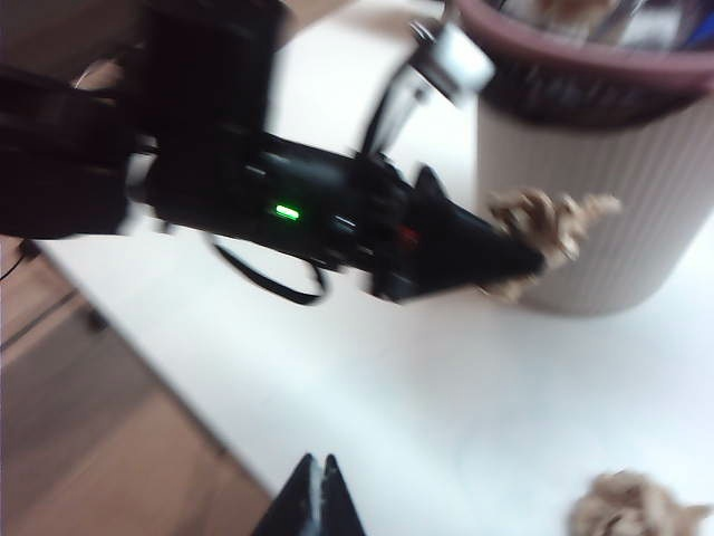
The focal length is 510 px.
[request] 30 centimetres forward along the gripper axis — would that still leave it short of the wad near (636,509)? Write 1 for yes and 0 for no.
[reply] 0
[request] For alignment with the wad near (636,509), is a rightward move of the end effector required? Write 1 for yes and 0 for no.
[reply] 1
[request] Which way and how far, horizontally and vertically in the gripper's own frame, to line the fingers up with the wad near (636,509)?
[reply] 19.0 centimetres to the right / 23.8 centimetres down
